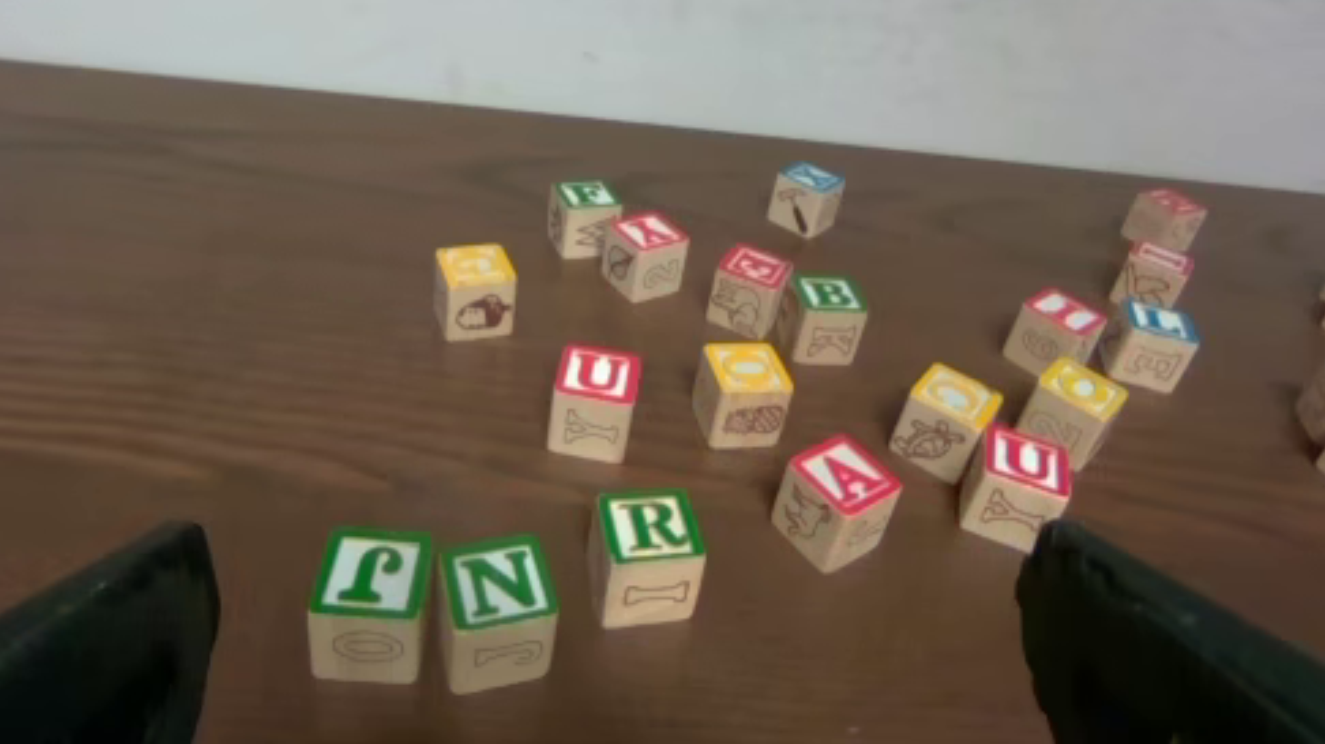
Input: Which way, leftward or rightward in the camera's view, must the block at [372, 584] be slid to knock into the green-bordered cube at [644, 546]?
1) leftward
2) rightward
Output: 2) rightward
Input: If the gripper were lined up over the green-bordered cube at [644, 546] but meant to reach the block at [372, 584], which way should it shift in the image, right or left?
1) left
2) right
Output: 1) left
